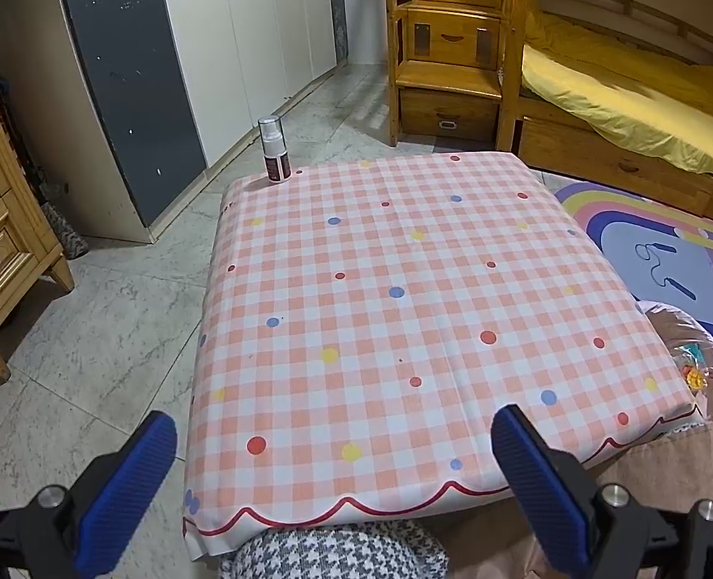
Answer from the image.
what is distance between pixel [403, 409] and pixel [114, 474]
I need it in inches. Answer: 9.7 inches
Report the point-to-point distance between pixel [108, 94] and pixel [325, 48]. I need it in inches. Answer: 67.3 inches
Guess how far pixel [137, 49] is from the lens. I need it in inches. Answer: 33.9 inches
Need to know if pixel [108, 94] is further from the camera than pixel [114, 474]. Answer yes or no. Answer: yes
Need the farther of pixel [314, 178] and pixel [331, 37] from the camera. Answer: pixel [331, 37]
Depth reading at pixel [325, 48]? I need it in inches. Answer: 84.1 inches
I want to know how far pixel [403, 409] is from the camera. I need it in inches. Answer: 11.5 inches
